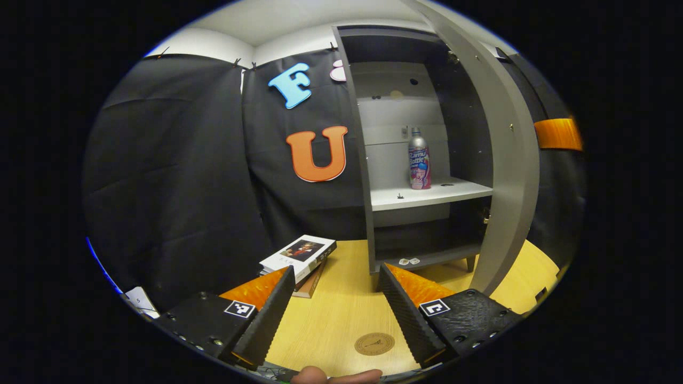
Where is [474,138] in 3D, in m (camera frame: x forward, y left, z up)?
(0.358, -0.392, 0.181)

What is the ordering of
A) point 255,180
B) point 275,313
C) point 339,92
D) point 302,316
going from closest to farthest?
point 275,313
point 302,316
point 339,92
point 255,180

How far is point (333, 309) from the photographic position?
15.67 inches

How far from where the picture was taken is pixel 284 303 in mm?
100

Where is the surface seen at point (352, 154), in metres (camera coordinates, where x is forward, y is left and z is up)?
(0.773, -0.060, 0.205)

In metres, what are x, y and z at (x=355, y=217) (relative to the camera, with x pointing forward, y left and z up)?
(0.828, -0.076, -0.138)

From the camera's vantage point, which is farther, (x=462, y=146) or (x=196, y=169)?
(x=196, y=169)

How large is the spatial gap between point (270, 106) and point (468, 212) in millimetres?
1058

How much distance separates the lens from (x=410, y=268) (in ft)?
1.276

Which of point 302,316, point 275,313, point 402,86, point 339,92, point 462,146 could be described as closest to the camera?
point 275,313

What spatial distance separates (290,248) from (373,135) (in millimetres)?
565

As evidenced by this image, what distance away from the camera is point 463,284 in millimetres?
369

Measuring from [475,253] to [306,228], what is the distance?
785mm

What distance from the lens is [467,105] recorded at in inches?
13.20

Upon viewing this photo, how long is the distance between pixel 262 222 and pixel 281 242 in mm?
180

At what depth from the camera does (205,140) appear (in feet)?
1.858

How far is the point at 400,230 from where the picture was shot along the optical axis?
23.78 inches

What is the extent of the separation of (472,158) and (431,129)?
21.8 centimetres

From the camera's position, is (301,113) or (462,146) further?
(301,113)

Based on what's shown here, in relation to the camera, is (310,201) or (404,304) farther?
(310,201)

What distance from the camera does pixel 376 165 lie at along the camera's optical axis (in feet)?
1.963

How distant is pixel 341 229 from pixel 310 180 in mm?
322

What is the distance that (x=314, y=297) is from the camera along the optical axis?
45.3 cm
